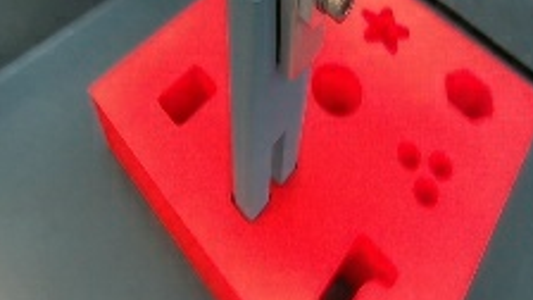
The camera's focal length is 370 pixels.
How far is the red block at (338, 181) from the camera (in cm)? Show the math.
Actual span ~ 23.8 cm
Edge pixels: (205, 280), (500, 63)
Span in pixels = sqrt((500 - 205)**2 + (280 - 63)**2) = 366 px
Distance from the camera = focal length * actual span / span in pixels = 370 * 23.8 / 366 = 24.1 cm
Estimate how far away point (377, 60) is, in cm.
26.6
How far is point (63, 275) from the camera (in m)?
0.232
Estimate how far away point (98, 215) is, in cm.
25.2
